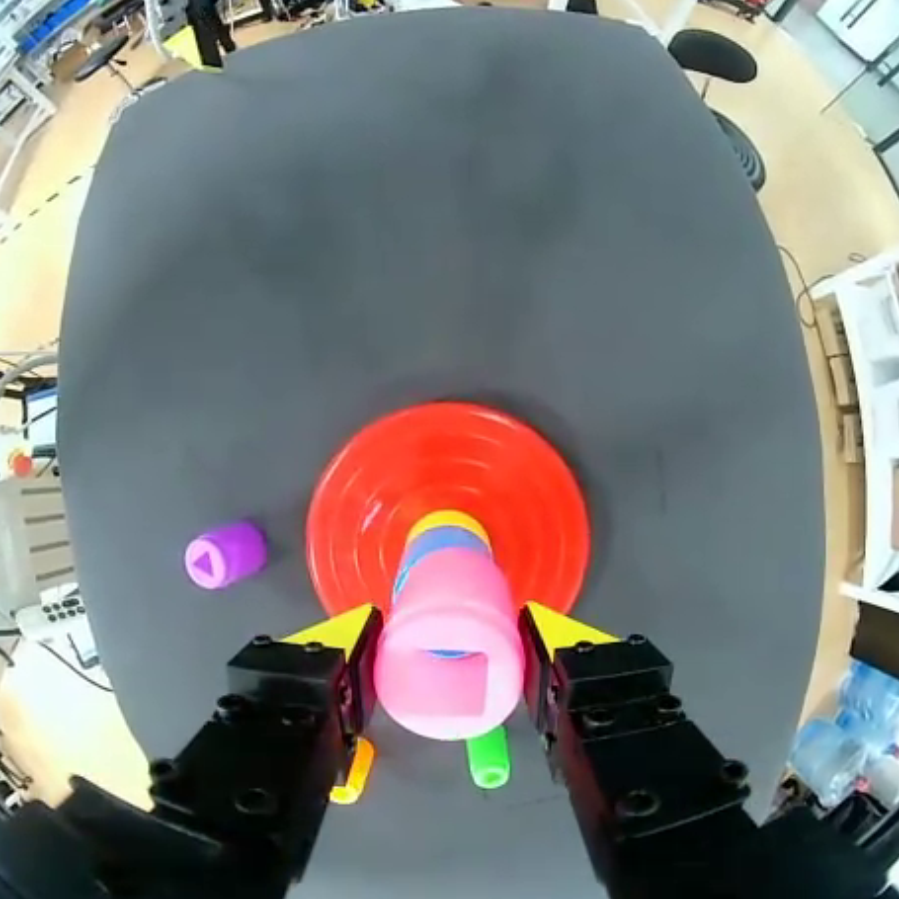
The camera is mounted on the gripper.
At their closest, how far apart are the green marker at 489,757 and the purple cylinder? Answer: 17.7 centimetres
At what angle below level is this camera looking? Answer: 88 degrees
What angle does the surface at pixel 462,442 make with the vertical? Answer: 86 degrees
